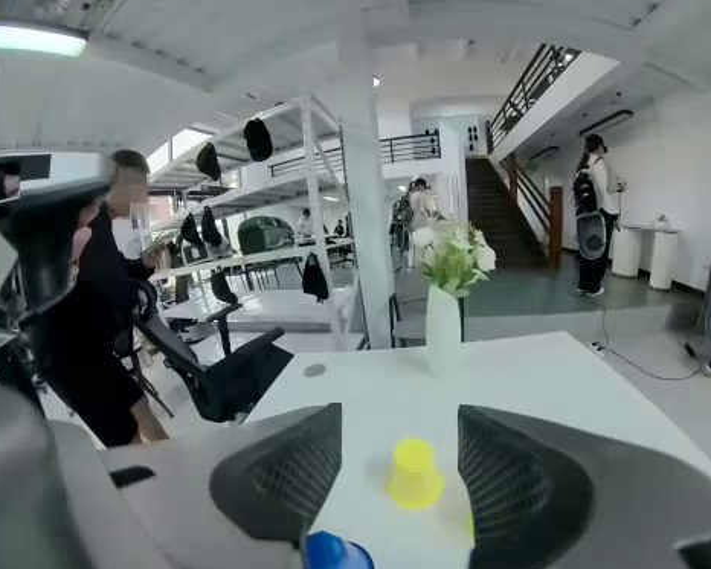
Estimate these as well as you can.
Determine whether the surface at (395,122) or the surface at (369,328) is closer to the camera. I'd say the surface at (369,328).
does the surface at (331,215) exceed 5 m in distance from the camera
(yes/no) Yes
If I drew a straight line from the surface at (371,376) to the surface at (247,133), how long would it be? roughly 1.42 m
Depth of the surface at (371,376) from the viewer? Its depth is about 0.51 m.
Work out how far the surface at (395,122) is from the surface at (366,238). Around 5.85 m.
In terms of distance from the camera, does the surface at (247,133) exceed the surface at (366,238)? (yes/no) No
